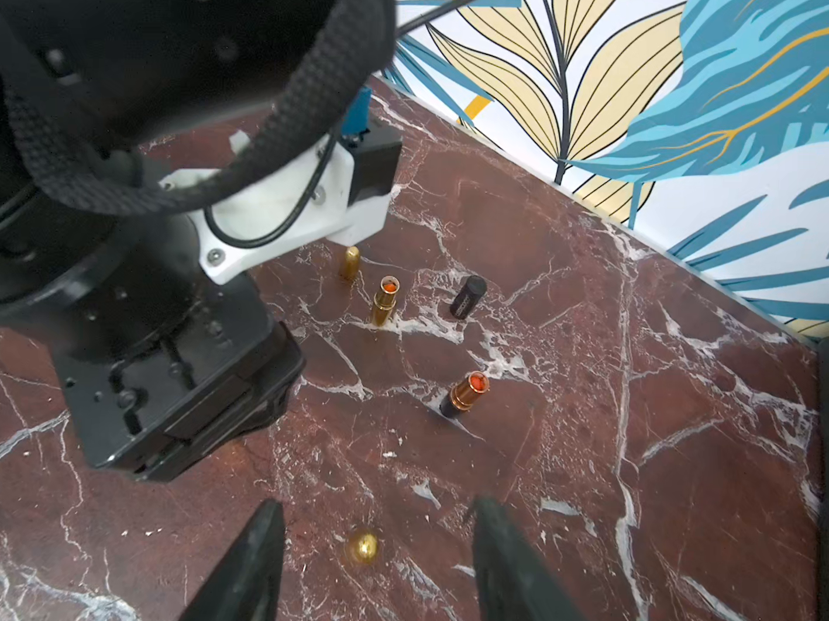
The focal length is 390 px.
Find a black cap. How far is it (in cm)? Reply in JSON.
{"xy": [474, 289], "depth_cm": 36.5}
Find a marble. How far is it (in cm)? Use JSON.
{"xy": [637, 437], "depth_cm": 37.0}
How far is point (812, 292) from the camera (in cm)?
46.7
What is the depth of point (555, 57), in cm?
46.7
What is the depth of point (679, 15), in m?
0.387
